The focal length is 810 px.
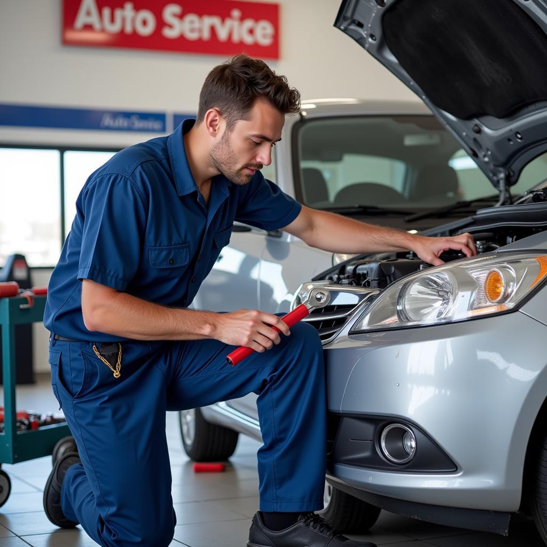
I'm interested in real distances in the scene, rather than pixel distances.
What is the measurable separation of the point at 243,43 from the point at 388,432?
8913mm

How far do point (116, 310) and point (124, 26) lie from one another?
27.4ft

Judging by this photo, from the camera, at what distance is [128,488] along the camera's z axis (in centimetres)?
215

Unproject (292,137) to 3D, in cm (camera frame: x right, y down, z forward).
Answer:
(8, -58, 350)

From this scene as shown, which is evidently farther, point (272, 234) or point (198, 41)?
point (198, 41)

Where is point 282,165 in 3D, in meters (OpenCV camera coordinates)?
(0.04, -0.45, 3.38)

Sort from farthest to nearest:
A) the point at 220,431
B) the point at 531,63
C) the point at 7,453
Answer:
the point at 220,431
the point at 7,453
the point at 531,63

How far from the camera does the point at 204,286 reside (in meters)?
3.61

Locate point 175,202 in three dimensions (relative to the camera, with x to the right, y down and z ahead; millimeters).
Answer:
(-267, -193, 2217)

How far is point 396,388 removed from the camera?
6.19 feet

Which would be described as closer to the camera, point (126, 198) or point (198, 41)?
point (126, 198)

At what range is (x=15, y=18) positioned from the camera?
920 cm

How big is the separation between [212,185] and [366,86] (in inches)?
343

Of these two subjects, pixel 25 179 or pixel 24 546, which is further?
pixel 25 179

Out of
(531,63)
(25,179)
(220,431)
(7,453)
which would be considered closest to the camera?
(531,63)

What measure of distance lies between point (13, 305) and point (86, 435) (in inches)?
46.0

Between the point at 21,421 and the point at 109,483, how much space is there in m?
1.37

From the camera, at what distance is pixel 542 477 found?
1.80 metres

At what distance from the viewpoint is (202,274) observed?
2.41 meters

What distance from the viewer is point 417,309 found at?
1972 mm

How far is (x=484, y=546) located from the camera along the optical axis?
2463 millimetres

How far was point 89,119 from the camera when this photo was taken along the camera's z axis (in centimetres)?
947

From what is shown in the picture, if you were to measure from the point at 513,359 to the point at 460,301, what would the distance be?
0.20 metres
